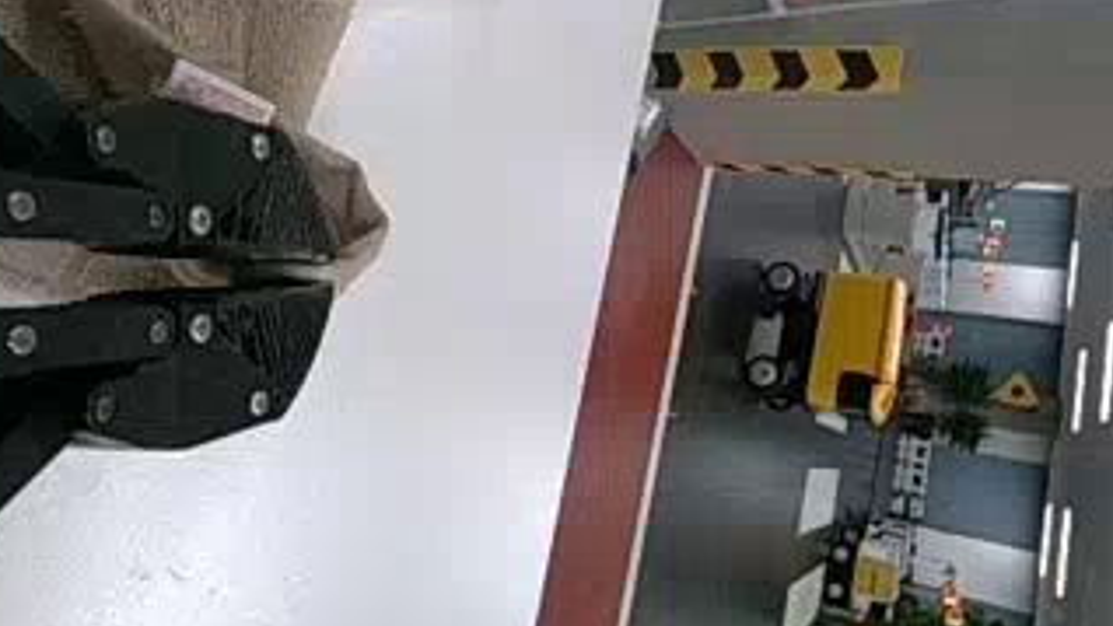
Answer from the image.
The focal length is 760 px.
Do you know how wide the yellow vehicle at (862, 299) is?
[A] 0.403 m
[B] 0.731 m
[A]
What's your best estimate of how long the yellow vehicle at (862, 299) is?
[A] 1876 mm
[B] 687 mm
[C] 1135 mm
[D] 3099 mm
[B]
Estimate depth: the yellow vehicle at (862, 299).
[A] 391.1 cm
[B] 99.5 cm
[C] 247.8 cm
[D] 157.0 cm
[A]
